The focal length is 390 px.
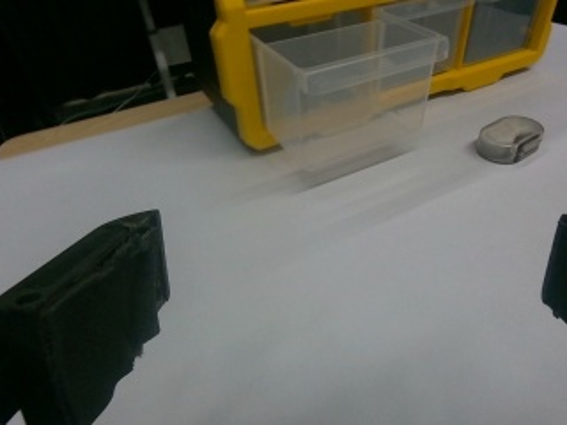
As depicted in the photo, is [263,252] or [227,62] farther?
[227,62]

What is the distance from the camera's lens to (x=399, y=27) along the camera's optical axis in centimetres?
30.5

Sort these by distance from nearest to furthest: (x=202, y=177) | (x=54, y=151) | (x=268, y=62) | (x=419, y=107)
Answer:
(x=268, y=62) → (x=419, y=107) → (x=202, y=177) → (x=54, y=151)

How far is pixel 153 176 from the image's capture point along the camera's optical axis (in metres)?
0.355

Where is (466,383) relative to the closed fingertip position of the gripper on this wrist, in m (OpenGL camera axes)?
(0.072, -0.079, -0.073)

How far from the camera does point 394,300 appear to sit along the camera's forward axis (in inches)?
8.98

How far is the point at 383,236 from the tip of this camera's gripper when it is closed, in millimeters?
165

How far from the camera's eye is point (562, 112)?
14.73 inches

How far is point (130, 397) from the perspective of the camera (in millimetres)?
203

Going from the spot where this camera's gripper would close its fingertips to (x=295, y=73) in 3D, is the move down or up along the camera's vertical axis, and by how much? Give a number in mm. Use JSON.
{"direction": "up", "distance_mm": 96}

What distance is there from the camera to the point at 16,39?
5.137ft

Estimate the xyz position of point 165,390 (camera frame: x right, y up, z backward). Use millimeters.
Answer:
(-60, -92, -204)

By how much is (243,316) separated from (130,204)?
0.154 metres

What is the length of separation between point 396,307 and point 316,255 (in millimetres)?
64

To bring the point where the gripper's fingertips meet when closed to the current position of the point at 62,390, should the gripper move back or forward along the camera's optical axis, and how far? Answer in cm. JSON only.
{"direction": "back", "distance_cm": 5.2}

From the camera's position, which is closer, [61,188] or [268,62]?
[268,62]

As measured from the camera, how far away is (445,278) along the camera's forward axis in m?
0.235

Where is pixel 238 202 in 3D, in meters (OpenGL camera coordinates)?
(-0.035, 0.008, -0.314)

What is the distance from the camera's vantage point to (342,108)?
0.270 metres

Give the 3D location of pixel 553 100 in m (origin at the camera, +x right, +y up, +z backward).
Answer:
(0.297, 0.124, -0.395)

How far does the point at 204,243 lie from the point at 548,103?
38.5 centimetres

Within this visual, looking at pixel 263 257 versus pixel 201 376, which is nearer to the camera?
pixel 201 376

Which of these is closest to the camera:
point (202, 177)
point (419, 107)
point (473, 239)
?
point (473, 239)

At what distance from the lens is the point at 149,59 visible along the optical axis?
1.910 meters

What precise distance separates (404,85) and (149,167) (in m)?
0.236

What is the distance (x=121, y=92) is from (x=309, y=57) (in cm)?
186.3

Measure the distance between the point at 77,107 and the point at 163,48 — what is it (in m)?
0.486
